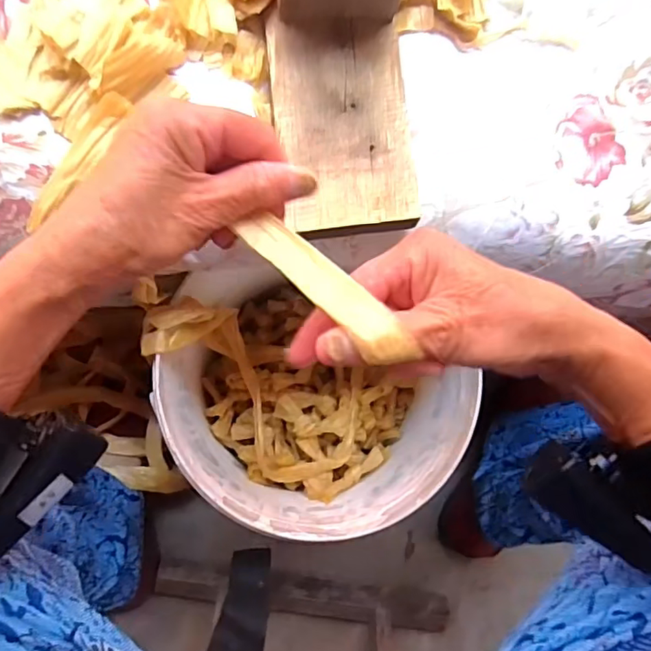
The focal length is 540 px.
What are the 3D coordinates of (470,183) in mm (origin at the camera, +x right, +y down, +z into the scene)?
(95, -93, 354)

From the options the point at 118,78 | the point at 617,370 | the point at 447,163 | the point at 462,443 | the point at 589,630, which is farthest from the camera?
the point at 462,443

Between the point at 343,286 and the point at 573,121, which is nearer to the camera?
the point at 343,286

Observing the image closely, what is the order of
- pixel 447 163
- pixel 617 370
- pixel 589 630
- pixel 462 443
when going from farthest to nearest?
pixel 462 443, pixel 447 163, pixel 589 630, pixel 617 370

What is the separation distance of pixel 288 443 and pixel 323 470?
0.158 feet

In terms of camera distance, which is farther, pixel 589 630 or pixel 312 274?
pixel 589 630

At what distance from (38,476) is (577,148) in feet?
1.221

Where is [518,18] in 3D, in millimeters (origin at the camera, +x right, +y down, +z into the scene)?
(134, -212, 373)

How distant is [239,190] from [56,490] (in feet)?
0.531

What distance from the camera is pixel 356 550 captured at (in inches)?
25.39

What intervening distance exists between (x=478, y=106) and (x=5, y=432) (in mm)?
334

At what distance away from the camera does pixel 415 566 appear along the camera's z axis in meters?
0.651

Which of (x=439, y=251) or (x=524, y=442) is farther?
(x=524, y=442)

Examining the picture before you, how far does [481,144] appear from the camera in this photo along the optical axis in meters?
0.357

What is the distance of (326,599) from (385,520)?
0.263 meters

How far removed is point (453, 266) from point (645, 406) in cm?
9.9

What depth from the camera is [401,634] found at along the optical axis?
2.167 feet

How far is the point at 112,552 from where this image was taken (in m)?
0.510

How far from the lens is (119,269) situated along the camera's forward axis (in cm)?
21.5

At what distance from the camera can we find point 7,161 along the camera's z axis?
325 mm

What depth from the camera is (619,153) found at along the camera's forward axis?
0.366m

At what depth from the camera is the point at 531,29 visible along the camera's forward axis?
0.373 metres

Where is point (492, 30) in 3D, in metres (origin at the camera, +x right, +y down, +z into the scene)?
(0.115, -0.203, 0.371)
